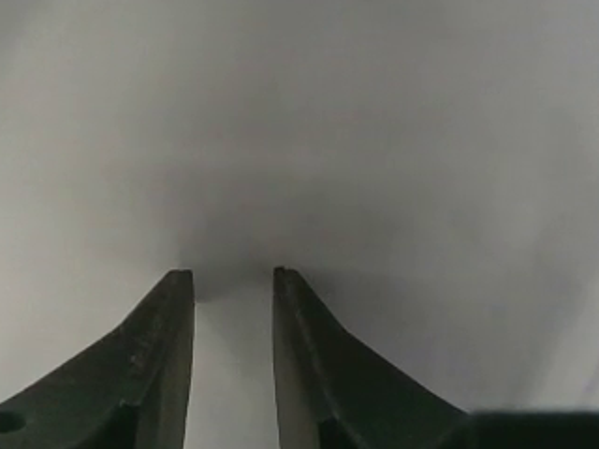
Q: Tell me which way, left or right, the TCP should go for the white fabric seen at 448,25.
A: right
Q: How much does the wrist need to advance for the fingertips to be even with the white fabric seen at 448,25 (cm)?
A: Roughly 2.3 centimeters ahead of the tips.
